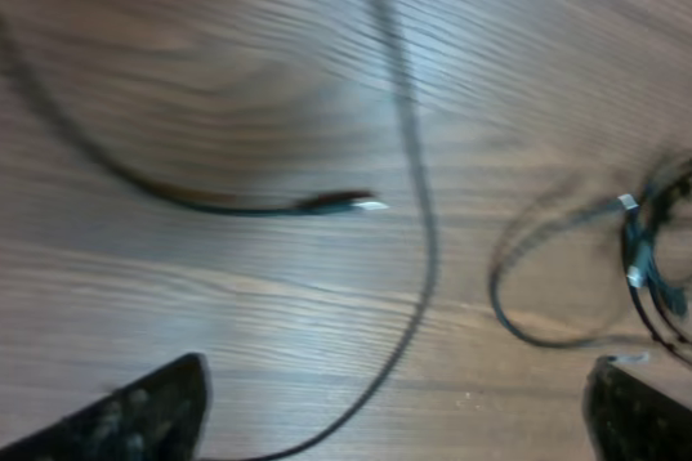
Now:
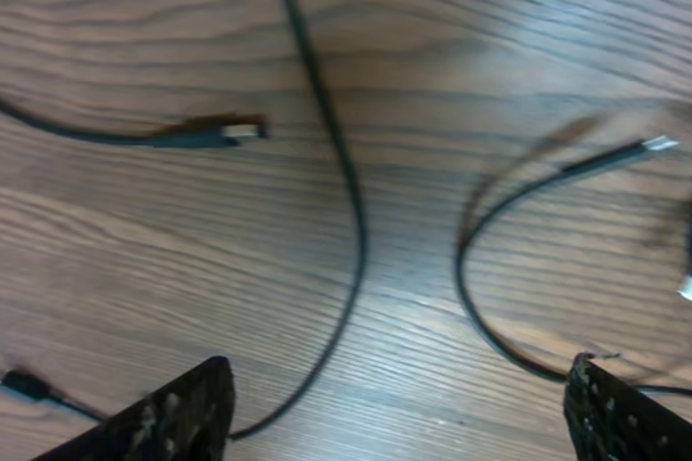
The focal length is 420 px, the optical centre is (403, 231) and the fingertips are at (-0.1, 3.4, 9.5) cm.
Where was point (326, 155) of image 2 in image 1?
[414, 212]
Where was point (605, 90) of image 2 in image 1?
[578, 162]
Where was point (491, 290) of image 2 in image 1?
[510, 293]
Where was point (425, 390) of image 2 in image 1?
[459, 373]
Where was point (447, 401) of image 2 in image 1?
[473, 378]
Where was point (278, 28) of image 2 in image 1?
[391, 128]
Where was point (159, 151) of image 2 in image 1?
[288, 218]
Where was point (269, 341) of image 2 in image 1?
[348, 357]
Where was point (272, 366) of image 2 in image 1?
[347, 377]
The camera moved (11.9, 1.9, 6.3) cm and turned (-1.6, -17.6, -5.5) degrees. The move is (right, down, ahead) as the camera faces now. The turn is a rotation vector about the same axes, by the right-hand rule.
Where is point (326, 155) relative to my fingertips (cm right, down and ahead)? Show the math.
In image 1: (414, 212)
Lens distortion: small
Without the rotation = (414, 212) rotated by (1.6, 17.6, 5.5) degrees = (551, 206)
Shift in x = 551 - 326 = 225 px
Pixels from centre = 551 - 403 = 148 px
Depth = (focal length * move right - pixels from centre * move ahead) / shift = (420 * 11.9 - 148 * 6.3) / 225 = (4998 - 932.4) / 225 = 4065.6 / 225 = 18.1 cm
Right of the camera = (x - centre x) * depth / focal length = (326 - 403) * 18.1 / 420 = -3.3 cm
Down from the camera = (y - centre y) * depth / focal length = (155 - 231) * 18.1 / 420 = -3.3 cm
From the fingertips = (right, down, depth) - fingertips = (-3.3, -3.3, 18.1) - (-0.1, 3.4, 9.5) = (-3.2, -6.7, 8.6) cm
Would closing now pinch that exact spot? no
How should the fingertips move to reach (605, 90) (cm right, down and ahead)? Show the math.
In image 1: (578, 162)
Lens distortion: small
Without the rotation = (578, 162) rotated by (1.6, 17.6, 5.5) degrees = (768, 162)
Shift in x = 768 - 605 = 163 px
Pixels from centre = 768 - 403 = 365 px
Depth = (focal length * move right - pixels from centre * move ahead) / shift = (420 * 11.9 - 365 * 6.3) / 163 = (4998 - 2299.5) / 163 = 2698.5 / 163 = 16.6 cm
Right of the camera = (x - centre x) * depth / focal length = (605 - 403) * 16.6 / 420 = 8.0 cm
Down from the camera = (y - centre y) * depth / focal length = (90 - 231) * 16.6 / 420 = -5.6 cm
From the fingertips = (right, down, depth) - fingertips = (8.0, -5.6, 16.6) - (-0.1, 3.4, 9.5) = (8.1, -9.0, 7.1) cm
Would closing now pinch that exact spot? no
